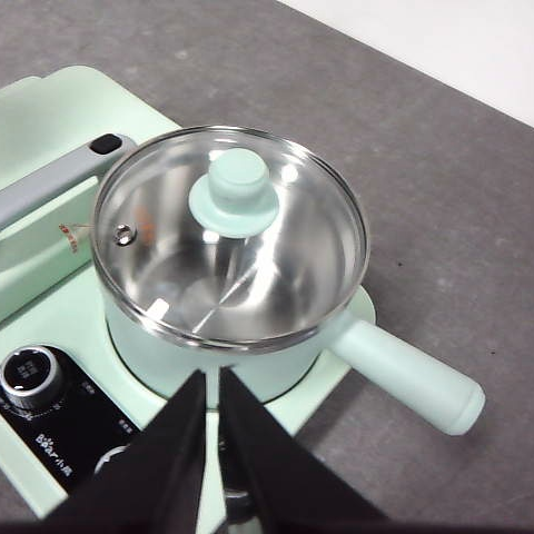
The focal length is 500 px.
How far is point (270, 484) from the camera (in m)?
0.07
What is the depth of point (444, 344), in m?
0.41
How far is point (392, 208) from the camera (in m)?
0.50
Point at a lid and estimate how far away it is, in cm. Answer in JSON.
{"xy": [229, 236], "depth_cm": 25.8}
